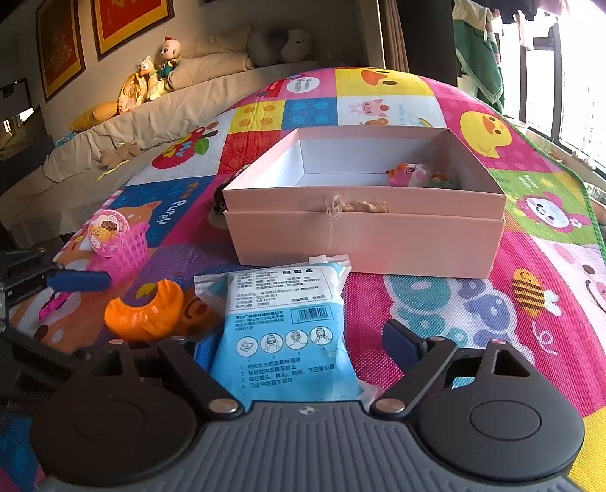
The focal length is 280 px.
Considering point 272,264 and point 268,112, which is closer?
point 272,264

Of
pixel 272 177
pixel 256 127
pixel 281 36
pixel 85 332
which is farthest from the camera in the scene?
pixel 281 36

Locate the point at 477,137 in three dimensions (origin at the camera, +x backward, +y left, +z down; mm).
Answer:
(-409, -301, -215)

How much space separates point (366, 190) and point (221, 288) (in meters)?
0.10

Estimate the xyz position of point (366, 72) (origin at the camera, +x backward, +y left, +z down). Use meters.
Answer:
(-0.535, -0.130, -0.421)

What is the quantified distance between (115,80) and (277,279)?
2.23 meters

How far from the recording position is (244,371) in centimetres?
9.6

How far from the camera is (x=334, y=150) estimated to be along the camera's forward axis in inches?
13.47

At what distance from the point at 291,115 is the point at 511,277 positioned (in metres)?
0.44

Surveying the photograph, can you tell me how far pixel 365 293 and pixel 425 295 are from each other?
42mm

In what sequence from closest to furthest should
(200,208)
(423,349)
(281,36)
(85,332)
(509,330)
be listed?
(423,349) < (509,330) < (85,332) < (200,208) < (281,36)

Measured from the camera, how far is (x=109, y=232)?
266 millimetres

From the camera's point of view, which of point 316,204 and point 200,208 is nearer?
point 316,204

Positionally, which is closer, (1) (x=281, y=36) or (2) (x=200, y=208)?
(2) (x=200, y=208)

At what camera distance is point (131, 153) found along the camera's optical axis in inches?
50.99

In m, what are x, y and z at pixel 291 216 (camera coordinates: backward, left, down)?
(-0.188, 0.012, -0.027)

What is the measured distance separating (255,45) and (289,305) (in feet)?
4.67

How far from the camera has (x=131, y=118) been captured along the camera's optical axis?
1314 millimetres

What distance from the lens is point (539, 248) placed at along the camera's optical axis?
0.676ft

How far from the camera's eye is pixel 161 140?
1352 mm

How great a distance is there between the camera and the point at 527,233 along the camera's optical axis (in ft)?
0.74

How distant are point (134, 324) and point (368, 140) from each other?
313 millimetres

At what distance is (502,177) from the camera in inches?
13.28
